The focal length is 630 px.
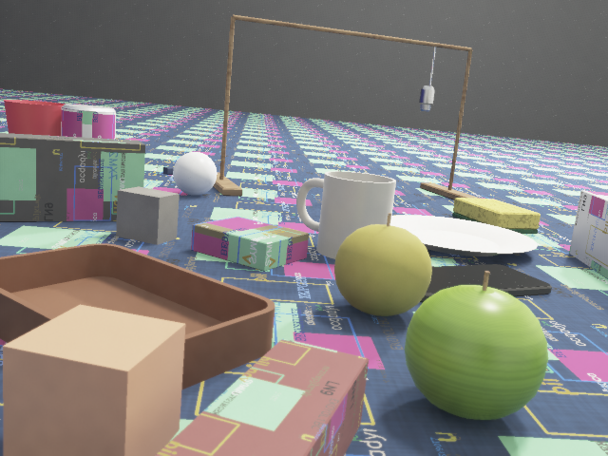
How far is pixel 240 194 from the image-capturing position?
0.927 meters

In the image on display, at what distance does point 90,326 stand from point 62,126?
0.683 meters

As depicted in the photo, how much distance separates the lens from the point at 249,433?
22.9cm

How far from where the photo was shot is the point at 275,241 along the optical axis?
566mm

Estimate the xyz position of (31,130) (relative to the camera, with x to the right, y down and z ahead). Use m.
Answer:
(-0.385, -0.138, 0.886)

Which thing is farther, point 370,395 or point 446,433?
point 370,395

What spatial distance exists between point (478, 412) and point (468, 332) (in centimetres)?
4.2

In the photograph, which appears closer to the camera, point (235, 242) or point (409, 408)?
point (409, 408)

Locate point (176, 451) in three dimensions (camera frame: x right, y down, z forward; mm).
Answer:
(-43, 76, 213)

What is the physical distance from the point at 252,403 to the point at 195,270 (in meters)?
0.305

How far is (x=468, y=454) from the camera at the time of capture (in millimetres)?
298

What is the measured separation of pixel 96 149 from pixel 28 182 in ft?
0.248

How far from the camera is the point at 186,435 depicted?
224mm

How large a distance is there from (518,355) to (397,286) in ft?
0.485

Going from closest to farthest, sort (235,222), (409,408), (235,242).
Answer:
(409,408), (235,242), (235,222)

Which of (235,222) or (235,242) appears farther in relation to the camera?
(235,222)

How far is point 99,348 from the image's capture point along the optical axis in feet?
0.817

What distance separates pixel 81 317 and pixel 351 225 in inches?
14.57

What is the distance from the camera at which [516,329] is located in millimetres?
306

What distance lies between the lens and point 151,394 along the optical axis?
25.6cm

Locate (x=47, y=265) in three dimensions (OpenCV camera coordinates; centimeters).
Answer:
(-18.7, 2.7, 45.8)

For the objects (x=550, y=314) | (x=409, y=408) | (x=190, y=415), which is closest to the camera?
(x=190, y=415)

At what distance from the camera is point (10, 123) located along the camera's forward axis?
2.921ft
